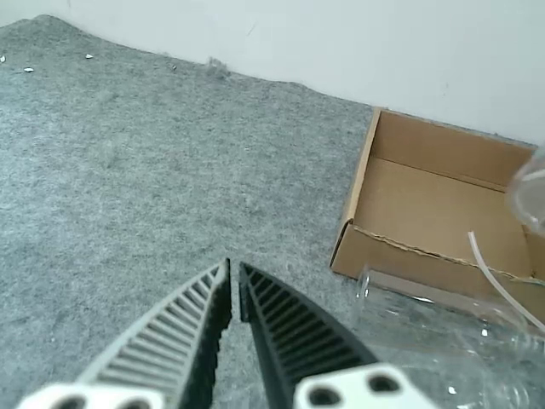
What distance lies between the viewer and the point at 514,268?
32.7 centimetres

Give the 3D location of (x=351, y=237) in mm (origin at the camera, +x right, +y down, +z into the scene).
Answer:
(55, 20, 267)

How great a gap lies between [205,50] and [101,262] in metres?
0.38

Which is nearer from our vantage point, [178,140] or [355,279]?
[355,279]

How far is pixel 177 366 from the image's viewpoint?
8.5 cm

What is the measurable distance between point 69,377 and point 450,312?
25.1cm

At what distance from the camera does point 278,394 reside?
3.29 inches

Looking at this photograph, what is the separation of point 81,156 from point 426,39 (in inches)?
15.98

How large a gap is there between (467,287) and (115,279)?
0.25 meters

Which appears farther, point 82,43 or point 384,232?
point 82,43

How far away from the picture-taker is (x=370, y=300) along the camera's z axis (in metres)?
0.28

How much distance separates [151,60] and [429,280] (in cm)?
45.7

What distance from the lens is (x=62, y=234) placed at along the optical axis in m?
0.30

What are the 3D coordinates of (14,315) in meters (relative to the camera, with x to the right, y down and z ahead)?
(-0.169, 0.071, 0.253)

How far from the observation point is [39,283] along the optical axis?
27.1 cm

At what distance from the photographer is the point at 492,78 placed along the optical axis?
0.47 meters

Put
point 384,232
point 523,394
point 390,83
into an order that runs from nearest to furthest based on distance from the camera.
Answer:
point 523,394, point 384,232, point 390,83

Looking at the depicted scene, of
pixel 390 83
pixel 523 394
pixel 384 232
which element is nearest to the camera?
pixel 523 394

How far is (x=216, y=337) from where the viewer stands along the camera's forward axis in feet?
0.35

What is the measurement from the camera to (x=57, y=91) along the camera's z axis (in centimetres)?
45.7

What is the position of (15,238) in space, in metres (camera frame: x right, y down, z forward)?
(-0.197, 0.023, 0.297)

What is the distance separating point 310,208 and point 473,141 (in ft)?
0.60

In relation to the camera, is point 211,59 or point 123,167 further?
point 211,59
